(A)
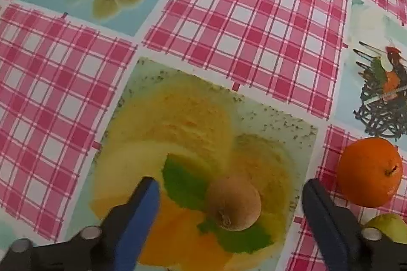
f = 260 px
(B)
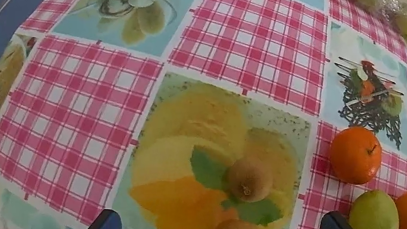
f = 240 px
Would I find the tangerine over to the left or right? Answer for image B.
right
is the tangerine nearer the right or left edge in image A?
right
